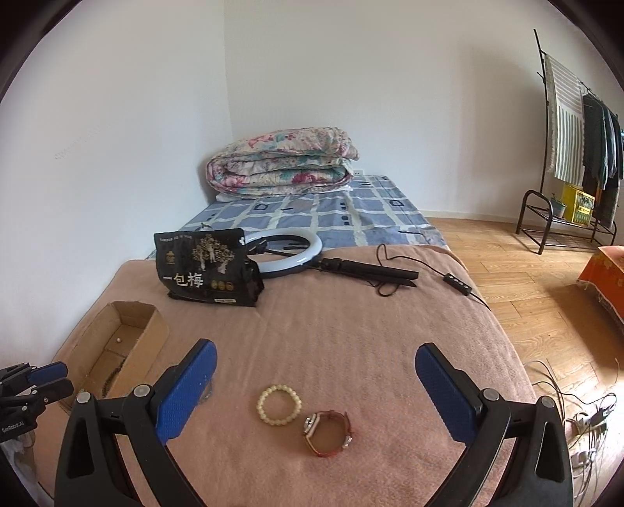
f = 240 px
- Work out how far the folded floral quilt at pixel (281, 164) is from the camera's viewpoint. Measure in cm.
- 105.9 cm
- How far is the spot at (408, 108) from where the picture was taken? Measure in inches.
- 47.5 in
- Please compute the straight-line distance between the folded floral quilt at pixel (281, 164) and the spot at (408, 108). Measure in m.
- 0.951 m
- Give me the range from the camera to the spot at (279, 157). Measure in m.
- 1.038 m
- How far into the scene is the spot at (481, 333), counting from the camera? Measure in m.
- 0.331 m
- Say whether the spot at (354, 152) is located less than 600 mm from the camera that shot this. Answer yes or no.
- No
